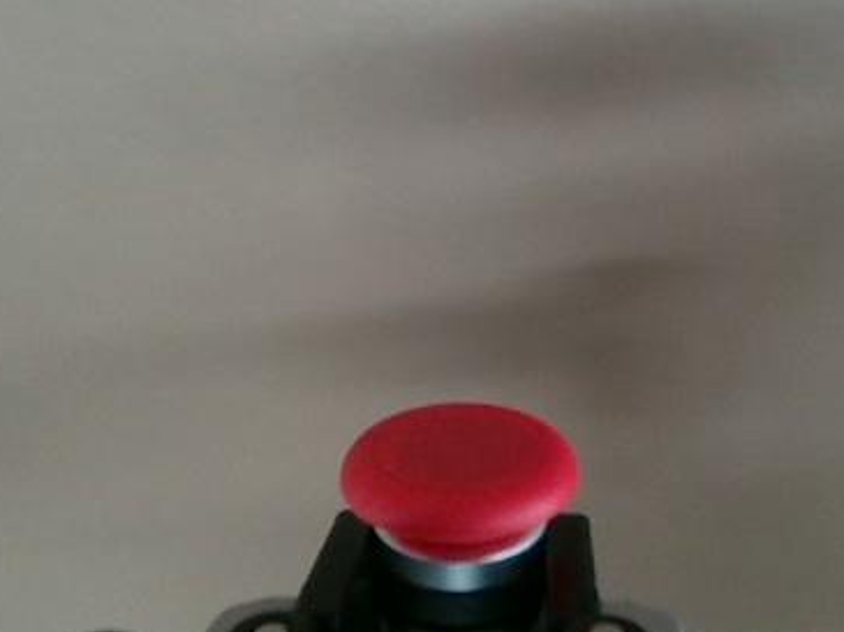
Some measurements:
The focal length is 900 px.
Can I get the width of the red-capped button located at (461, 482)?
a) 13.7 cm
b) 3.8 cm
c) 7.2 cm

b)

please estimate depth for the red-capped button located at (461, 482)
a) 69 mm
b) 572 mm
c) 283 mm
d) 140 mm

d)

